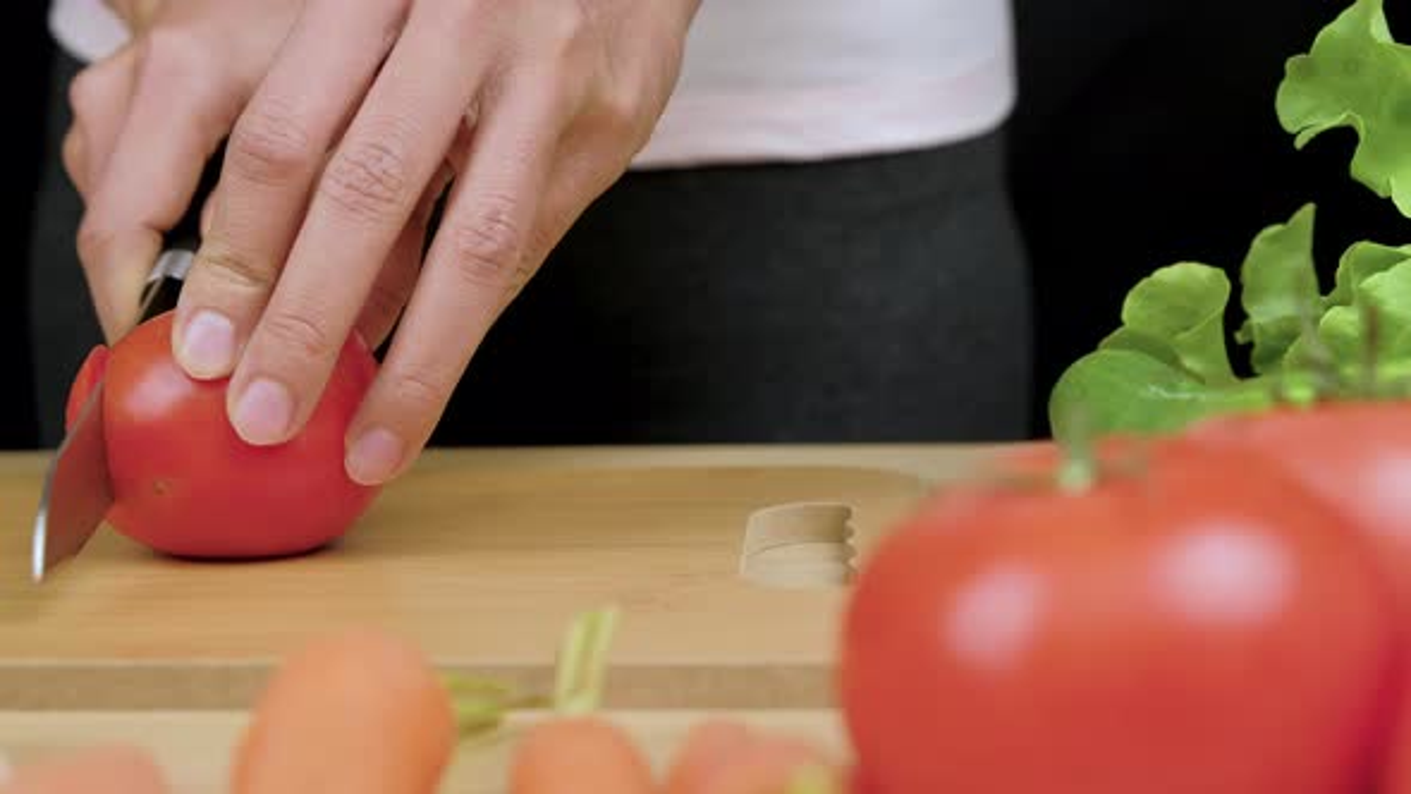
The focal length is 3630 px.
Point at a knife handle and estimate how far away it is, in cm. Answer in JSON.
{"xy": [180, 247], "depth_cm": 96.4}
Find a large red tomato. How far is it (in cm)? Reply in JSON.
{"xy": [214, 462], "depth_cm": 89.6}
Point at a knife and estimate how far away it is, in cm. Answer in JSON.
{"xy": [84, 441], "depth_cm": 88.6}
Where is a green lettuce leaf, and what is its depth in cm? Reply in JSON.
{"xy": [1278, 290], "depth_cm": 89.2}
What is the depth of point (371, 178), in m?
0.888
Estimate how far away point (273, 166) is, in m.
0.891
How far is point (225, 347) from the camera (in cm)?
89.6
